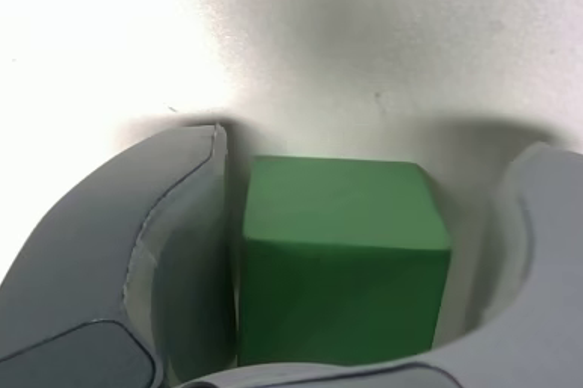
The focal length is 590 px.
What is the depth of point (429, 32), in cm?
12.8
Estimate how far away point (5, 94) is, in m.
0.146
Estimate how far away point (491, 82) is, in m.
0.131
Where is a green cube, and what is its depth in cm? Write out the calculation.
Position in the image: (343, 258)
Edges: (242, 259), (449, 268)
Span in pixels = √((449 - 242)² + (268 - 259)²) = 207 px
Physical span ≈ 3.8 cm
Distance = focal length × physical span / span in pixels = 590 × 3.8 / 207 = 10.8 cm
